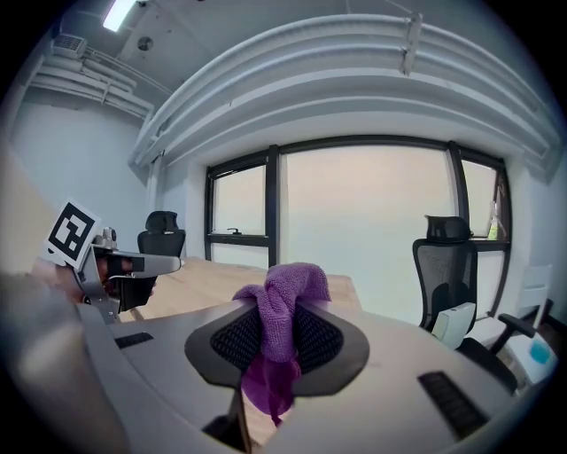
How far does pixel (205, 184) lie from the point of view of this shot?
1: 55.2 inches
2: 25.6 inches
1
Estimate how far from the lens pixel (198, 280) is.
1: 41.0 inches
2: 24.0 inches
2
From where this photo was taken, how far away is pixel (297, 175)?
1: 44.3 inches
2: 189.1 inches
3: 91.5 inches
1
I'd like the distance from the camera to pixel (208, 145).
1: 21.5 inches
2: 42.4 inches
2
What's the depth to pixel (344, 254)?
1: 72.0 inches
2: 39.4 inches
2
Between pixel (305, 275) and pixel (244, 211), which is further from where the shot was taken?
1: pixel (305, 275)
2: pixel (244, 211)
2
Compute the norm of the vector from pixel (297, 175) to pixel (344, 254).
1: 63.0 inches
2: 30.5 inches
2
